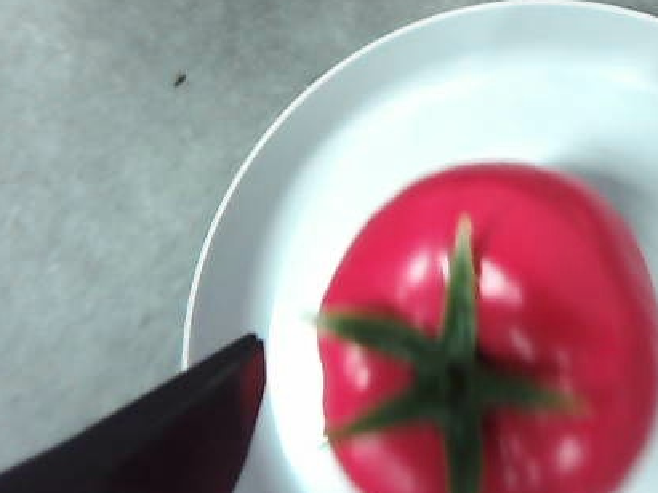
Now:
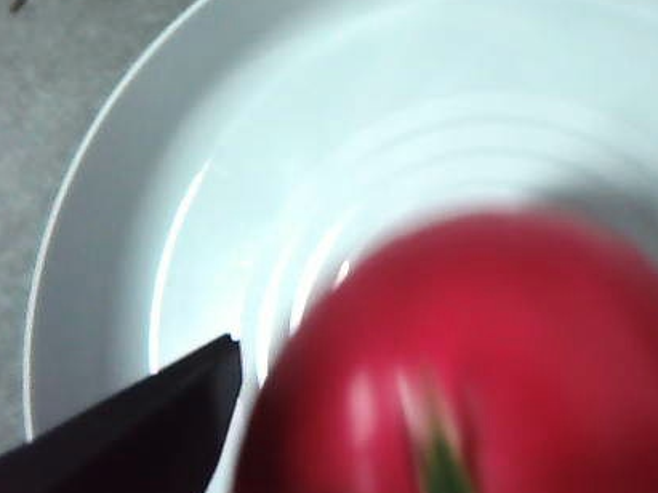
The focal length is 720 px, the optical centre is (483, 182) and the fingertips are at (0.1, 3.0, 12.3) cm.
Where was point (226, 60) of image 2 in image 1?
[336, 120]
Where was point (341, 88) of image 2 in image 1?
[414, 139]
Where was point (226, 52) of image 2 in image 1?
[337, 114]
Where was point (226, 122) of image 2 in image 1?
[332, 165]
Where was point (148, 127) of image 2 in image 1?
[279, 168]
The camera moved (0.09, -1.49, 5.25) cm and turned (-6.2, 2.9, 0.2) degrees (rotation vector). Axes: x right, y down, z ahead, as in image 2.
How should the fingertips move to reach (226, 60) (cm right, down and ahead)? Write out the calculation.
In image 1: (336, 120)
Lens distortion: small
Corrected for the turn = (336, 120) rotated by (6.2, -2.9, -0.2) degrees = (295, 40)
Shift in x = 295 - 226 = 69 px
Pixels from centre = 295 - 483 = -188 px
Depth = (focal length * move right - pixels from centre * move ahead) / shift = (720 * 0.09 - (-188) * 5.25) / 69 = (64.8 - (-987)) / 69 = 1051.8 / 69 = 15.2 cm
Right of the camera = (x - centre x) * depth / focal length = (226 - 483) * 15.2 / 720 = -5.4 cm
Down from the camera = (y - centre y) * depth / focal length = (60 - 182) * 15.2 / 720 = -2.6 cm
From the fingertips = (right, down, depth) - fingertips = (-5.4, -2.6, 15.2) - (0.1, 3.0, 12.3) = (-5.5, -5.6, 2.9) cm
Would closing now pinch that exact spot? no
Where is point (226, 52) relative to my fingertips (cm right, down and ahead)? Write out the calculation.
In image 1: (337, 114)
Lens distortion: small
Corrected for the turn = (337, 114) rotated by (6.2, -2.9, -0.2) degrees = (295, 34)
Shift in x = 295 - 226 = 69 px
Pixels from centre = 295 - 483 = -188 px
Depth = (focal length * move right - pixels from centre * move ahead) / shift = (720 * 0.09 - (-188) * 5.25) / 69 = (64.8 - (-987)) / 69 = 1051.8 / 69 = 15.2 cm
Right of the camera = (x - centre x) * depth / focal length = (226 - 483) * 15.2 / 720 = -5.4 cm
Down from the camera = (y - centre y) * depth / focal length = (52 - 182) * 15.2 / 720 = -2.7 cm
From the fingertips = (right, down, depth) - fingertips = (-5.4, -2.7, 15.2) - (0.1, 3.0, 12.3) = (-5.5, -5.7, 2.9) cm
Would closing now pinch that exact spot? no
